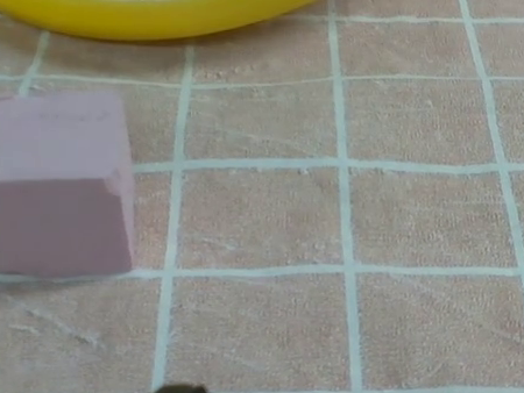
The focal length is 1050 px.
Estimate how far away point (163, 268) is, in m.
0.282
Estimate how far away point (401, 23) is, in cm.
37.0
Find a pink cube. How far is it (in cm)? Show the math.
Location: (51, 145)
Endpoints: (52, 92), (57, 277)
Size in the image = sqrt((57 - 52)^2 + (277 - 92)^2) = 185 px
Actual size ≈ 4.8 cm
Distance from the camera = focal length * actual size / size in the image = 1050 * 4.8 / 185 = 27.2 cm
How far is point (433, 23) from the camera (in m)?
0.371
